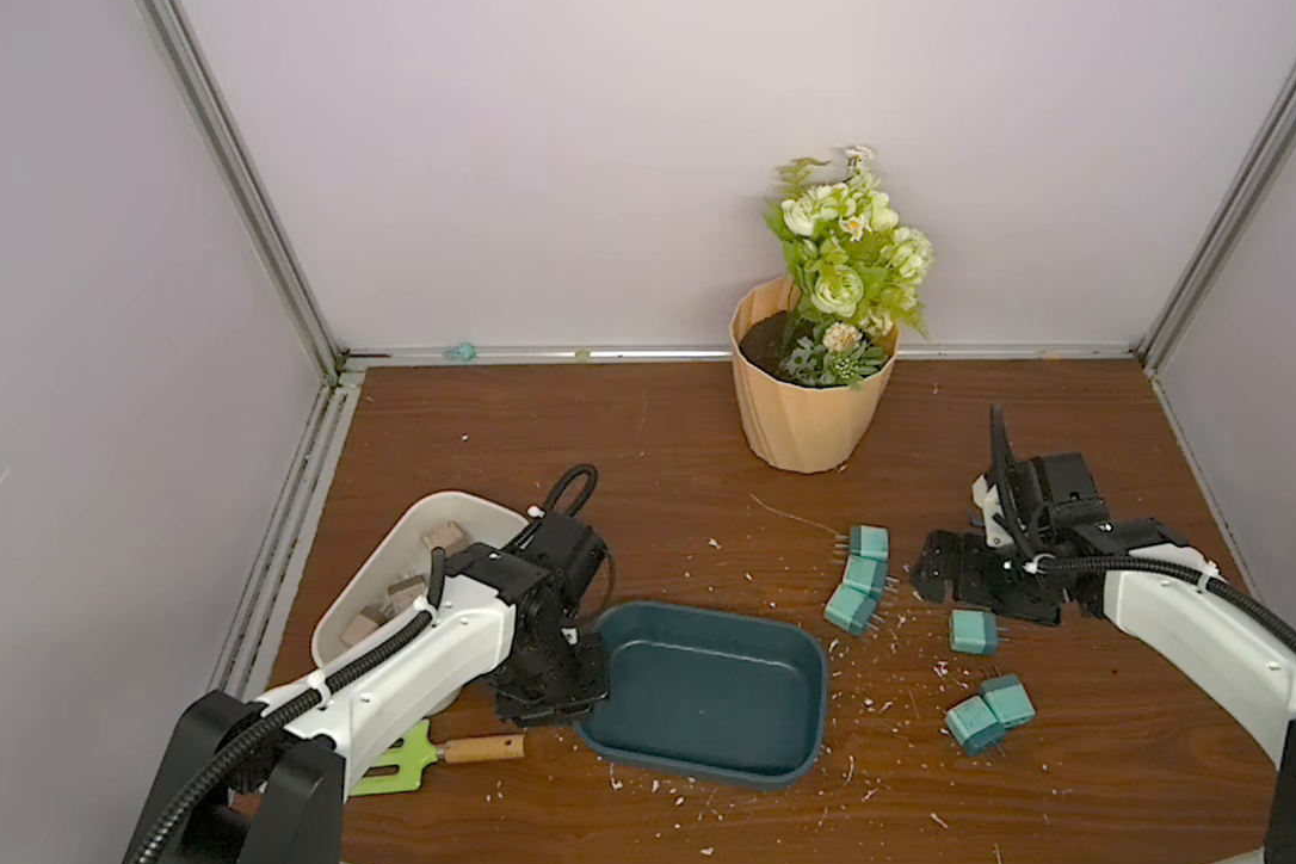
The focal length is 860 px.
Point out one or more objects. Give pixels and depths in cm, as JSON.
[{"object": "artificial green flower plant", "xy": [857, 275], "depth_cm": 92.4}, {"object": "peach ribbed flower pot", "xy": [790, 423], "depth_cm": 99.9}]
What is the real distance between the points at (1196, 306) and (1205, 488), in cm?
24.3
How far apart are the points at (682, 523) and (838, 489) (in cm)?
20.7
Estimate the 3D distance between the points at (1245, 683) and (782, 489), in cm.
62.2
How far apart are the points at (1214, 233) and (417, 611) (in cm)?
104.6
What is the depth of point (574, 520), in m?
0.733
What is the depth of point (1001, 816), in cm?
83.5
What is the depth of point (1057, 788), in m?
0.855
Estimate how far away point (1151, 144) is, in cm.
100.6
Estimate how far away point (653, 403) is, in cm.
119.2
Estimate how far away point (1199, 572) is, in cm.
56.5
